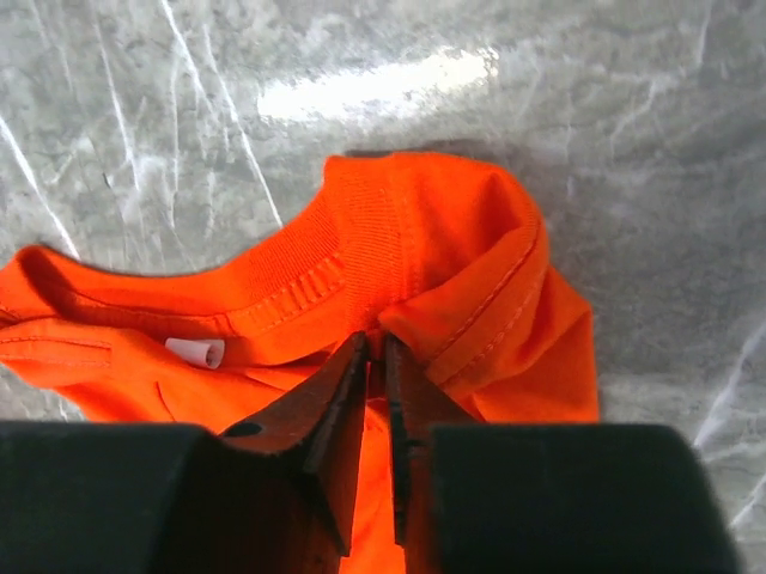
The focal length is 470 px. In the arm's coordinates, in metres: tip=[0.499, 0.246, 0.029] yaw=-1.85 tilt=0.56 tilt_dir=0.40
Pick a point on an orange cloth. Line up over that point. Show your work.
Orange cloth: at (421, 248)
Going straight down, the gripper lands at: (375, 342)
Gap right in the picture: about 0.014 m
Gap up in the picture: about 0.034 m
Picture right, in the arm's axes = (cos(yaw), sin(yaw)) = (cos(-1.85), sin(-1.85)) = (-0.276, -0.961)
Picture up, in the arm's axes = (-sin(yaw), cos(yaw)) = (0.961, -0.276)
Move = gap right * picture right + gap up * picture up = 0.014 * (-0.276, -0.961) + 0.034 * (0.961, -0.276) = (0.029, -0.023) m
Goal = tip + move = (0.499, 0.246) + (0.029, -0.023) = (0.528, 0.223) m
Distance to move = sqrt(0.029^2 + (-0.023)^2) = 0.037 m
Lined up before the move (within 0.02 m)? 0.037 >= 0.02, so no
